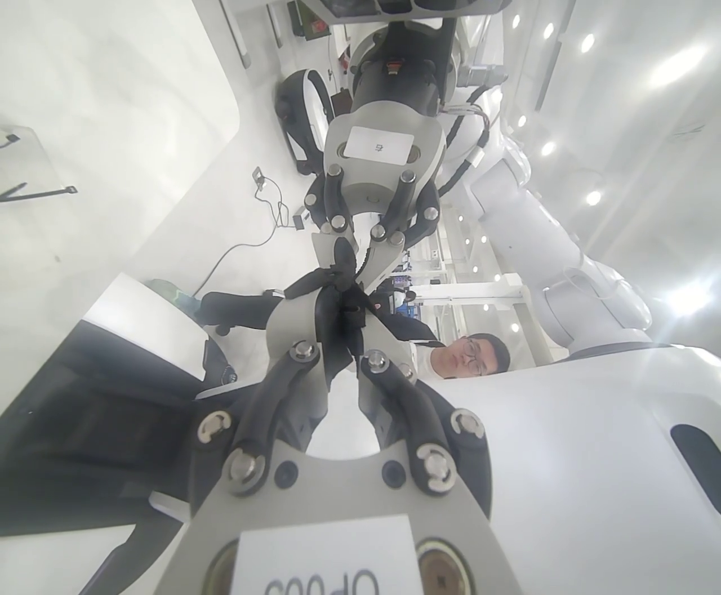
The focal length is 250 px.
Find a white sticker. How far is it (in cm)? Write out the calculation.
Pixel: (364, 556)
Opposite edges: (237, 554), (415, 554)
Size in the image = 415 - 237 = 178 px
Real size ≈ 3.4 cm
Depth = focal length * real size / size in the image = 250 * 3.4 / 178 = 4.8 cm
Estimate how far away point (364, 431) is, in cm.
29.4
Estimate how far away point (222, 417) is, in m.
0.077
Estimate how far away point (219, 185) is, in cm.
130.3
